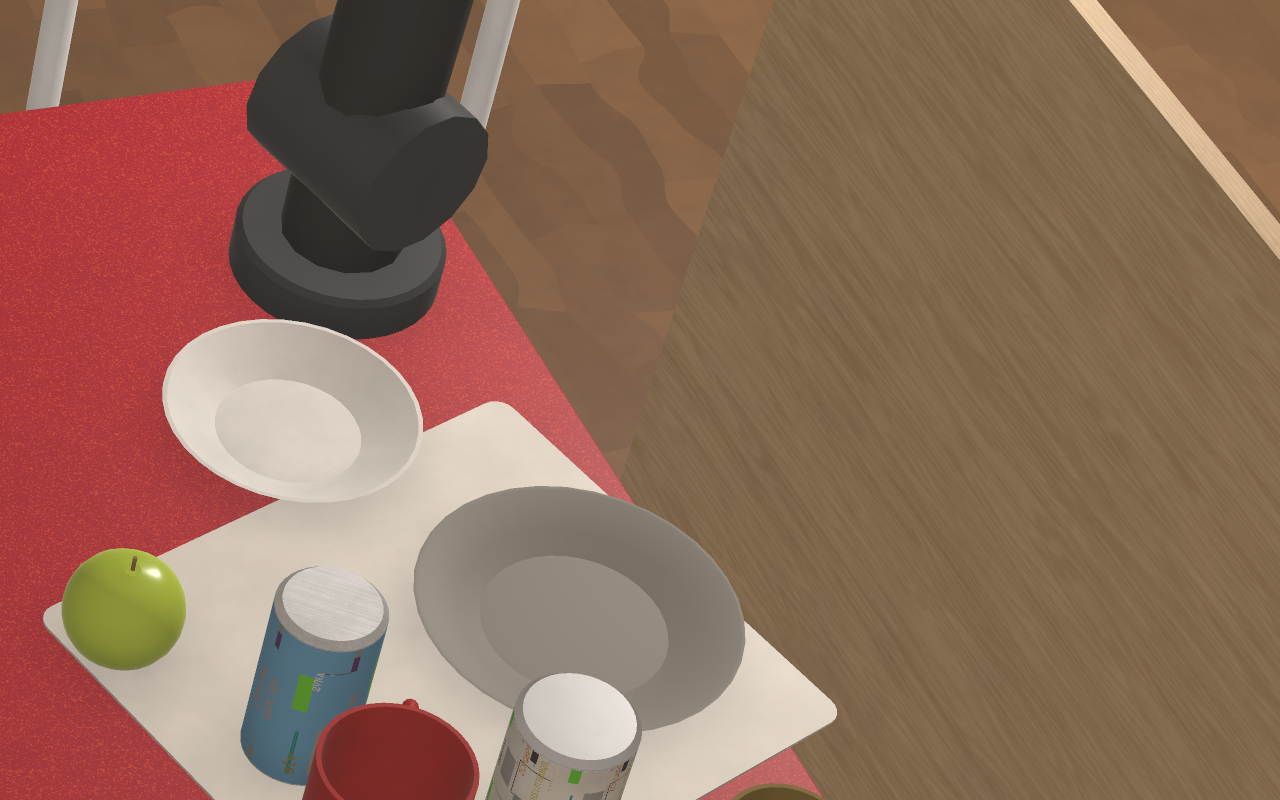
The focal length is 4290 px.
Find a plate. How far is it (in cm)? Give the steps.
Pixel: (579, 600)
Endpoints: (414, 577), (744, 632)
Span in the image = √((744 − 414)² + (632 − 577)²) = 335 px
True span ≈ 20.6 cm
Distance = focal length × true span ÷ span in the image = 4290 × 20.6 ÷ 335 = 263.8 cm
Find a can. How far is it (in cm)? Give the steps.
Pixel: (311, 667)
Endpoints: (286, 783), (341, 569)
Span in the image = √((341 − 286)² + (783 − 569)²) = 221 px
True span ≈ 13.3 cm
Distance = focal length × true span ÷ span in the image = 4290 × 13.3 ÷ 221 = 258.2 cm
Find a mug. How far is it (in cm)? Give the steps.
Pixel: (391, 757)
Endpoints: (316, 749), (471, 749)
Span in the image = 471 − 316 = 155 px
True span ≈ 8.6 cm
Distance = focal length × true span ÷ span in the image = 4290 × 8.6 ÷ 155 = 238.0 cm
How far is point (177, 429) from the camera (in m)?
2.64
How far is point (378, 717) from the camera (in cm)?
239.2
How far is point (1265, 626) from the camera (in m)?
2.75
